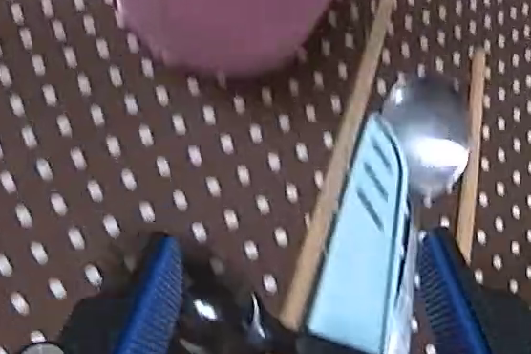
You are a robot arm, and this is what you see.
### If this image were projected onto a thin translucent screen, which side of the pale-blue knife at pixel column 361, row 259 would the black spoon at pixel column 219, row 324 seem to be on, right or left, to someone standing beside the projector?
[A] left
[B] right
A

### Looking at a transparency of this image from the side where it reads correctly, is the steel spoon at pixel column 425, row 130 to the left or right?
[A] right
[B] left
A

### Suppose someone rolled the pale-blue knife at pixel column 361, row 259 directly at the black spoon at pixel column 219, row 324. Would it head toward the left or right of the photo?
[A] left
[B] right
A

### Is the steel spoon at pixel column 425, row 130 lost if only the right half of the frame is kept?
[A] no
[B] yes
A

